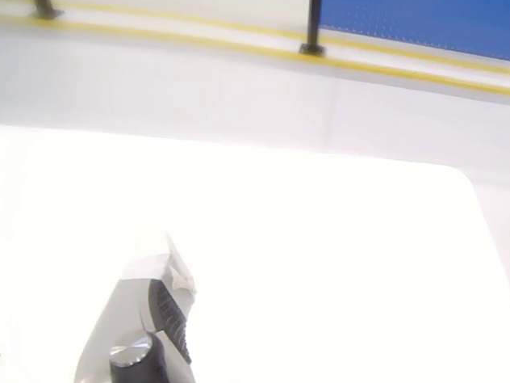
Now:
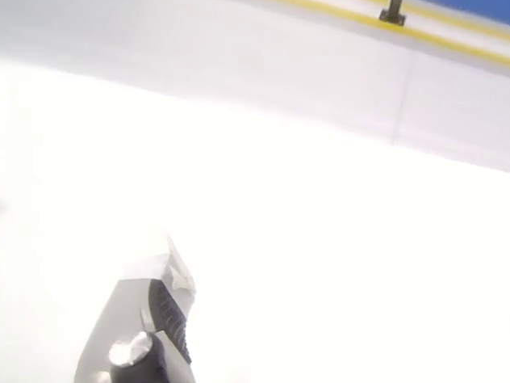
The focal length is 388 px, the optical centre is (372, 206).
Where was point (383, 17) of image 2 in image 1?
[303, 50]
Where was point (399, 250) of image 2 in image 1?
[255, 239]
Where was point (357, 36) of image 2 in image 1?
[279, 70]
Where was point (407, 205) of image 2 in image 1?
[268, 197]
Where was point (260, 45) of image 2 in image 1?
[180, 90]
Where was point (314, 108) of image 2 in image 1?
[240, 144]
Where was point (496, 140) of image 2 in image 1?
[425, 151]
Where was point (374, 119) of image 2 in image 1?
[302, 147]
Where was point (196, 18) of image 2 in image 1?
[112, 71]
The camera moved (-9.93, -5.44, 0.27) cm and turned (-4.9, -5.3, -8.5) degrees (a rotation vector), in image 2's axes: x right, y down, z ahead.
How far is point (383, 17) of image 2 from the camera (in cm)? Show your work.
Same point in image 1: (303, 50)
Lens distortion: small
Corrected for the turn = (303, 50) rotated by (4.9, 5.3, 8.5) degrees = (364, 6)
Shift in x = 364 − 383 = -19 px
Pixels from centre = 364 − 372 = -8 px
Depth = (focal length × move right − pixels from centre × move ahead) / shift = (388 × (-9.93) − (-8) × 0.27) / (-19) = (-3852.84 − (-2.16)) / (-19) = -3850.68 / (-19) = 202.7 cm
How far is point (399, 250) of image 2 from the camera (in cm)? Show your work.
Same point in image 1: (255, 239)
Lens distortion: small
Corrected for the turn = (255, 239) rotated by (4.9, 5.3, 8.5) degrees = (292, 191)
Shift in x = 292 − 399 = -107 px
Pixels from centre = 292 − 372 = -80 px
Depth = (focal length × move right − pixels from centre × move ahead) / shift = (388 × (-9.93) − (-80) × 0.27) / (-107) = (-3852.84 − (-21.6)) / (-107) = -3831.24 / (-107) = 35.8 cm
